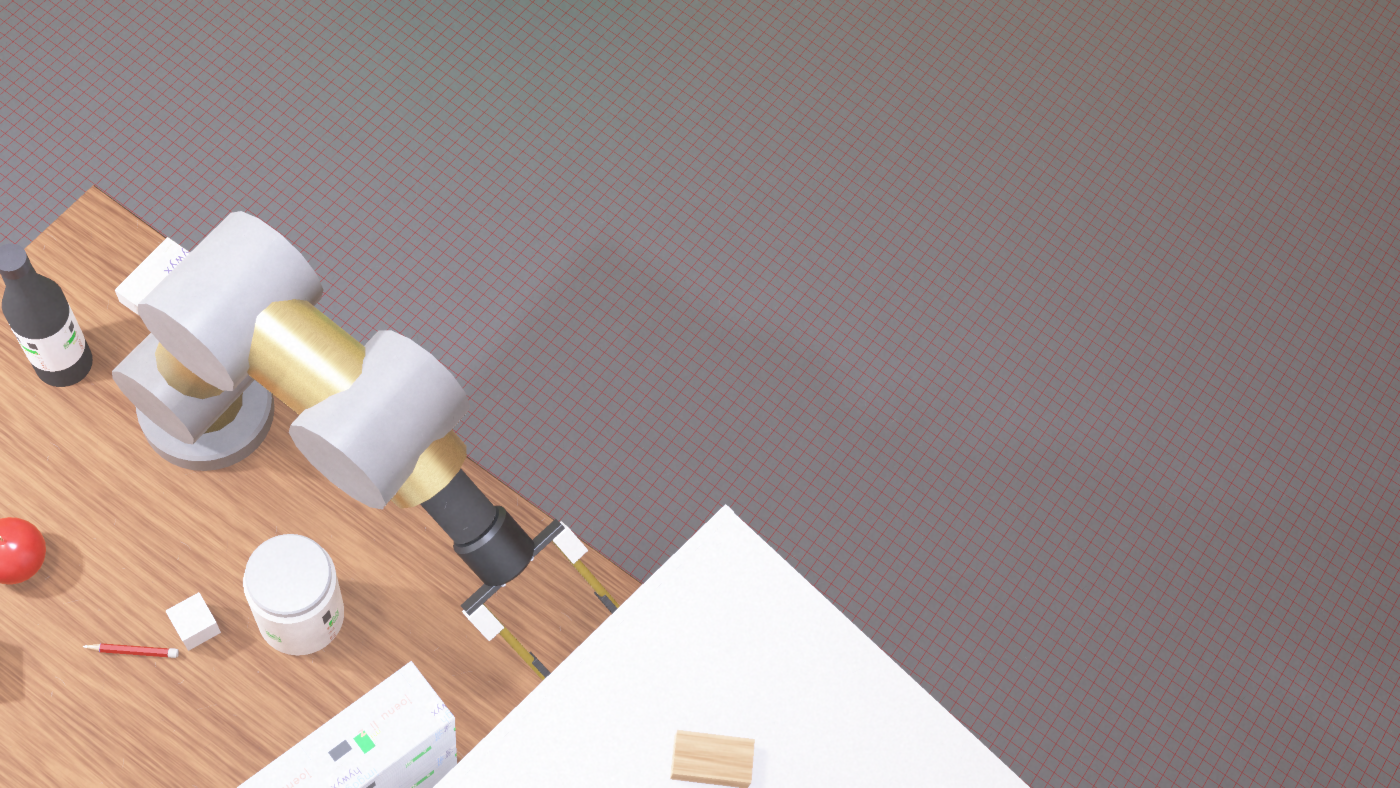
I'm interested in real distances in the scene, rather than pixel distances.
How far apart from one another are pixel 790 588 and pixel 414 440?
1.193 ft

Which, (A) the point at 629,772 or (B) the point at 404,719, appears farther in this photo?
(B) the point at 404,719

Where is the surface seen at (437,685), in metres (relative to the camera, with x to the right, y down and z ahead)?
(-0.266, 0.295, 1.721)

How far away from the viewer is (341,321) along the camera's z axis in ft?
9.433

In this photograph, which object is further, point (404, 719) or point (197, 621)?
point (197, 621)

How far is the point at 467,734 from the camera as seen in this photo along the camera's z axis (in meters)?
1.705

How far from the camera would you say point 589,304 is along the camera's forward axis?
2.944 meters

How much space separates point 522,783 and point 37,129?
7.126 ft

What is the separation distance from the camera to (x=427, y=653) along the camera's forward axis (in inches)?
68.26

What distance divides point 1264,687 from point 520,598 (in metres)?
1.546

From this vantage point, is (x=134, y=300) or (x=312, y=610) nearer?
(x=312, y=610)

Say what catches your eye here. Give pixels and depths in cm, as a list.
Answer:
- pencil (134, 650): 169.1 cm
- block (712, 759): 119.3 cm

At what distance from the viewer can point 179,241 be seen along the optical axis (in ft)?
9.516

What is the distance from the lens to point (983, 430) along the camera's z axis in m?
2.935

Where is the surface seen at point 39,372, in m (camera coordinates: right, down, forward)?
(-0.693, -0.023, 1.781)

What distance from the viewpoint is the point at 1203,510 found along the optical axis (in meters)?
2.922

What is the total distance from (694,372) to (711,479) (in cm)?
19.8

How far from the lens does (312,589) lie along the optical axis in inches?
63.25
